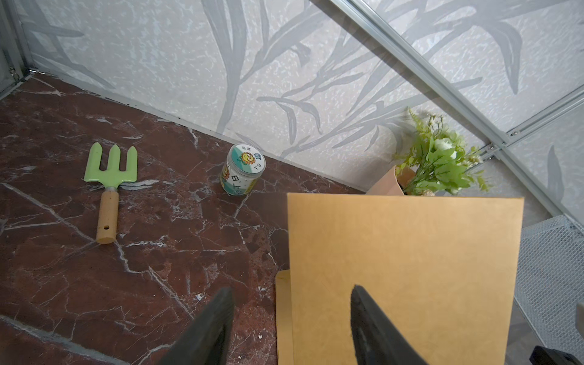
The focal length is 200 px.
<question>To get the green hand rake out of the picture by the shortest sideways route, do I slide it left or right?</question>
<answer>Left.</answer>
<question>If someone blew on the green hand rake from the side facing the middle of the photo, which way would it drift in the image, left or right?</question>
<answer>Left.</answer>
